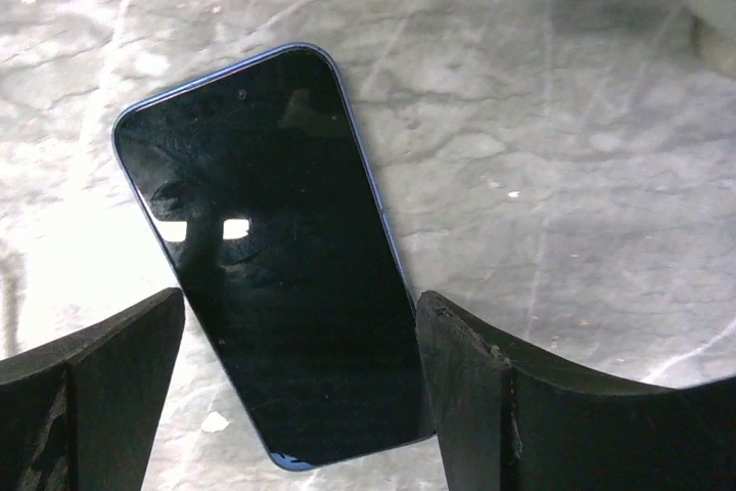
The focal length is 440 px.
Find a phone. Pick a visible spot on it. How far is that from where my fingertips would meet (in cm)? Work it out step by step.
Where the fingertips would meet: pixel (299, 299), depth ≈ 14.9 cm
Phone: pixel (240, 153), depth ≈ 13.9 cm
Ahead = object depth − fingertip depth = 13.9 − 14.9 = -1.0 cm
Right of the fingertips ≈ -1.8 cm
Down from the fingertips ≈ -4.7 cm
Straight-line distance = √(ahead² + right² + down²) = √((-1.0)² + (-1.8)² + (-4.7)²) = 5.1 cm
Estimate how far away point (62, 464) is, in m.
0.077
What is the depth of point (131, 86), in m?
0.137
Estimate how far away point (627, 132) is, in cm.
13.7
